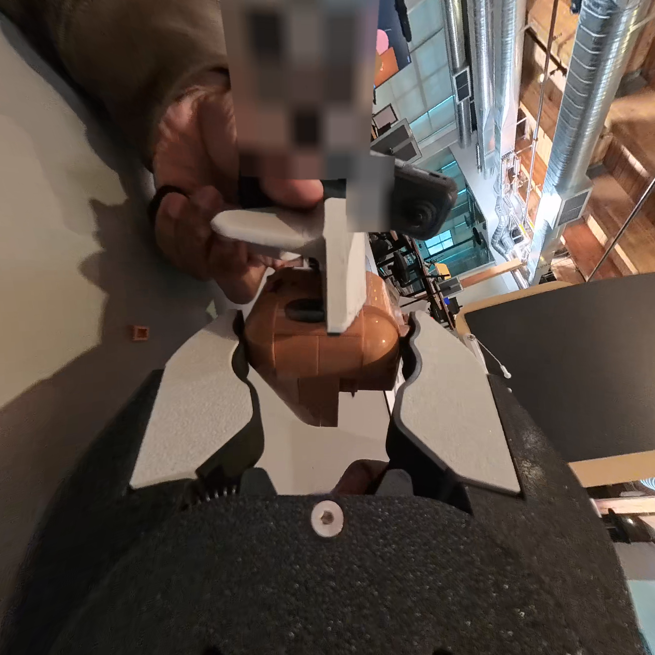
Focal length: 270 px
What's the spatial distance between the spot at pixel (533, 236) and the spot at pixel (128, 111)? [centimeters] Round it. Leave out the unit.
589

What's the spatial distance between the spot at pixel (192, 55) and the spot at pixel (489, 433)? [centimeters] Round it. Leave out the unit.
22

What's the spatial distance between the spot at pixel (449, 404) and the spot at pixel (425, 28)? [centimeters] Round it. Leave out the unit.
744

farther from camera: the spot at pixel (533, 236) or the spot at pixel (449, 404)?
spot at pixel (533, 236)

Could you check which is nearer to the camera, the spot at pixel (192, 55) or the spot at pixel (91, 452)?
spot at pixel (91, 452)

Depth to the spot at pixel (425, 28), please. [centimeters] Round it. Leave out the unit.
492

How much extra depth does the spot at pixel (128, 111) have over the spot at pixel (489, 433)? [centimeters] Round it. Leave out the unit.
9

